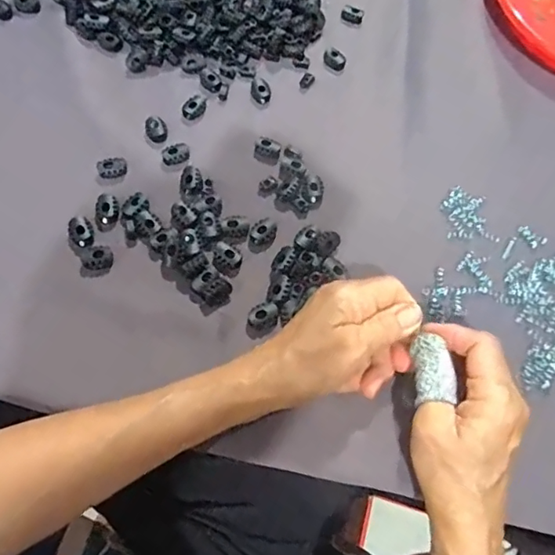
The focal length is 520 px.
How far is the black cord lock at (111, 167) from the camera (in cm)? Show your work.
Edge pixels: (96, 167), (127, 167)
Actual size ≈ 2.5 cm
Apparent size = 127 - 96 = 31 px
Distance = focal length · actual size / apparent size = 520 · 2.5 / 31 = 41.9 cm
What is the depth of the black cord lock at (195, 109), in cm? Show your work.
Edge pixels: (194, 95), (194, 121)
Actual size ≈ 2.2 cm
Apparent size = 121 - 95 = 26 px
Distance = focal length · actual size / apparent size = 520 · 2.2 / 26 = 44.0 cm
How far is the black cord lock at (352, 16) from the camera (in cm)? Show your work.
Edge pixels: (340, 12), (363, 18)
Actual size ≈ 2.2 cm
Apparent size = √((363 - 340)² + (18 - 12)²) = 24 px
Distance = focal length · actual size / apparent size = 520 · 2.2 / 24 = 47.7 cm
